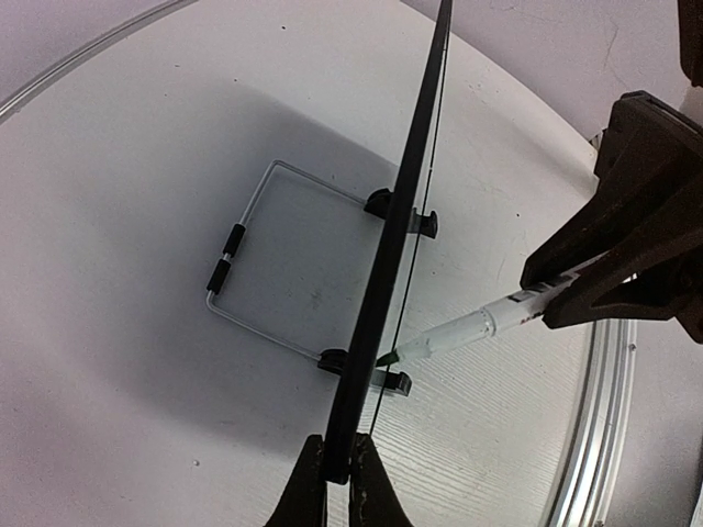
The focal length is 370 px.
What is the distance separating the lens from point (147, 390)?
23.3 cm

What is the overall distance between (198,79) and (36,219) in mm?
227

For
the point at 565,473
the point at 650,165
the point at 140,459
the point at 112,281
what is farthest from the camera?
the point at 565,473

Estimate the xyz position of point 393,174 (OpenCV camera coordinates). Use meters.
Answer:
(0.056, -0.089, 0.392)

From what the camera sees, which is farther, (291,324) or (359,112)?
(359,112)

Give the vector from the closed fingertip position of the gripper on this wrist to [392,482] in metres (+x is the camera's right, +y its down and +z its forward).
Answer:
(0.040, 0.127, 0.165)

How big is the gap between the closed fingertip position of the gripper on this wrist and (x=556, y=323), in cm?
7.3

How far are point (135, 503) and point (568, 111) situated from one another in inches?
34.80

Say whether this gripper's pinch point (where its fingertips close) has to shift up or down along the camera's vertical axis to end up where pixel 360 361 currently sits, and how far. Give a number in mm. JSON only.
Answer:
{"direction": "up", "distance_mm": 30}

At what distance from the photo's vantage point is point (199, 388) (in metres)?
0.25

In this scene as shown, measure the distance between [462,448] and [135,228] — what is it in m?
0.34

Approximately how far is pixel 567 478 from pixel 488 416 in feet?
0.45

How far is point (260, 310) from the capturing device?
0.938 ft

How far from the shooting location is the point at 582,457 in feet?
1.02

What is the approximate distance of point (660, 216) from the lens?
0.09 m

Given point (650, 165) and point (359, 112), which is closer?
point (650, 165)

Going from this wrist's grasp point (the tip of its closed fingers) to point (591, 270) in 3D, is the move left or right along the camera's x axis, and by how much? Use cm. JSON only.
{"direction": "right", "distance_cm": 7.4}

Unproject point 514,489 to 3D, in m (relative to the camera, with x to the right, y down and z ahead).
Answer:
(0.165, 0.222, 0.284)

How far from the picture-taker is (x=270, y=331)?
0.28 metres

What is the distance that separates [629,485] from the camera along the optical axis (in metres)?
0.31

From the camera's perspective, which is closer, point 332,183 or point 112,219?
point 112,219

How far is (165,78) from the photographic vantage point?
352 mm

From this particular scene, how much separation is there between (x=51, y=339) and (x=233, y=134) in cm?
25.1

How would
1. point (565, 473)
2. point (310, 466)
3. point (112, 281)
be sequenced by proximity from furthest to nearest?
point (565, 473) → point (112, 281) → point (310, 466)

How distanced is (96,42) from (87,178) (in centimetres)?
22.5

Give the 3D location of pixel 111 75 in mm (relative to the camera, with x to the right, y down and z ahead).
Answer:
(-259, -204, 332)

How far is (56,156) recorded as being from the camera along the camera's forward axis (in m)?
0.28
